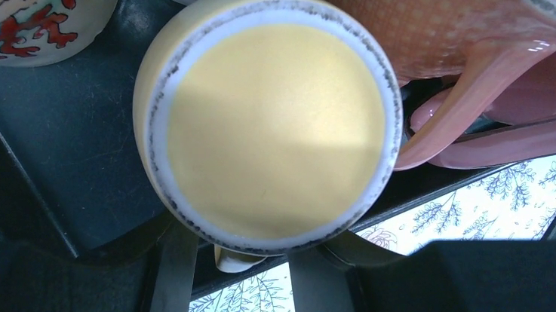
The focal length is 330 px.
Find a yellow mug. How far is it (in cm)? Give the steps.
Location: (273, 125)
Endpoints: (143, 164), (392, 69)
Size in pixels = √((392 − 143)² + (164 − 69)²) = 267 px
Physical size ≈ 6.0 cm
Distance from the camera = focal length × physical size ÷ size in pixels = 330 × 6.0 ÷ 267 = 7.4 cm
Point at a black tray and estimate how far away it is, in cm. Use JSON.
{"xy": [62, 162], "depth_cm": 16.4}
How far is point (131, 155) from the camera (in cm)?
16.8
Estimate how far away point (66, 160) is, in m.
0.165
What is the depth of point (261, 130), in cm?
7.1
